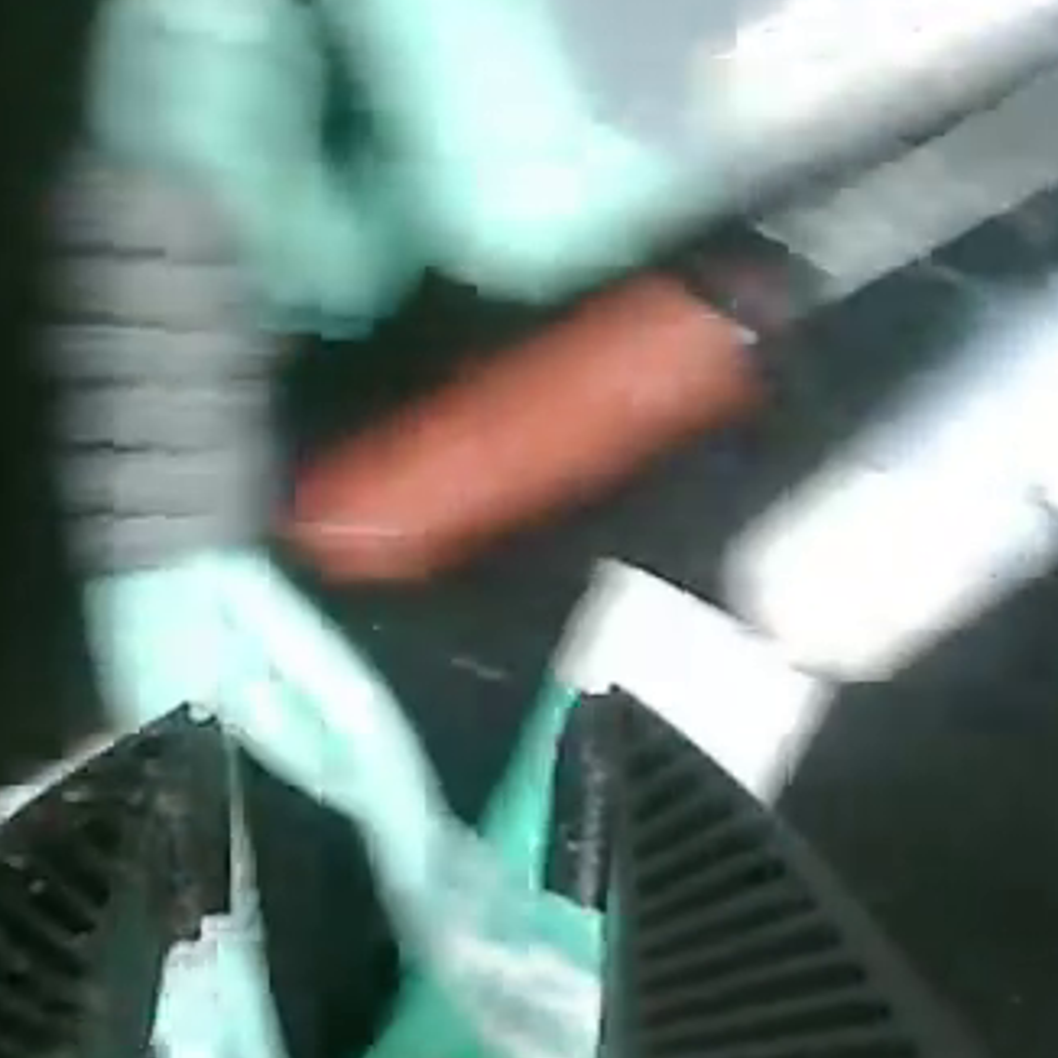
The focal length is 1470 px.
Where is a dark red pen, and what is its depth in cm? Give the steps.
Pixel: (520, 430)
Endpoints: (297, 552), (739, 319)
Span in the image = sqrt((739 - 297)^2 + (552 - 319)^2) = 500 px
True span ≈ 4.9 cm
Distance from the camera = focal length * true span / span in the image = 1470 * 4.9 / 500 = 14.4 cm
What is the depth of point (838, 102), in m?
0.138
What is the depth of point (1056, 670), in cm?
15.9
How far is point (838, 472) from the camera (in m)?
0.151
